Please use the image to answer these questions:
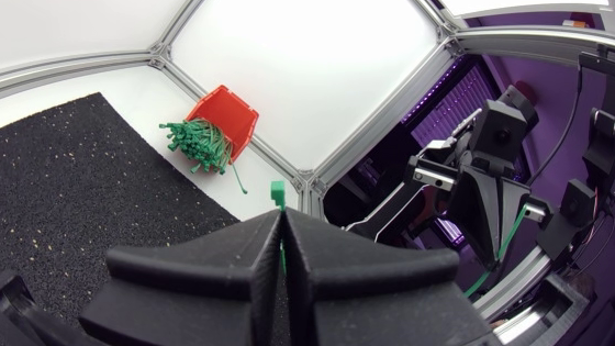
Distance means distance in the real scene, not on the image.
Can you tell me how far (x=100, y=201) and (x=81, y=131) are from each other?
5.85 inches

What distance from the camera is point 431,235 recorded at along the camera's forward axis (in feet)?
9.714

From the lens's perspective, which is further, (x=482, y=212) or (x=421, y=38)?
(x=421, y=38)

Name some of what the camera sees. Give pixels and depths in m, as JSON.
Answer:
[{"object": "red box", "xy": [224, 113], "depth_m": 0.677}]

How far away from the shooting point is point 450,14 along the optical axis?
57.8 centimetres

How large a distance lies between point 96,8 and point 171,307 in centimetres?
61.3

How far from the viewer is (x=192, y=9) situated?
24.03 inches

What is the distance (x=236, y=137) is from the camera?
69.3 centimetres

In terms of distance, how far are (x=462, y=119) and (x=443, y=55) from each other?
220.6cm

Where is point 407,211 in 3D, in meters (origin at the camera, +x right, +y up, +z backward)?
(0.624, -0.246, -1.448)

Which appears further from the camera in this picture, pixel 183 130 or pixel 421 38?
pixel 421 38

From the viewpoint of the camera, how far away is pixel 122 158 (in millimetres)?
348

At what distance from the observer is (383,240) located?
1480mm

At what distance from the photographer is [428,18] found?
64.7 cm

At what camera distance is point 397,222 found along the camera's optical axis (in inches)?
57.40

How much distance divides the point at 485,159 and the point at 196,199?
0.460m

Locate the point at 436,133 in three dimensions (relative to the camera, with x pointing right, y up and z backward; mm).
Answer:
(1461, 406, -2514)
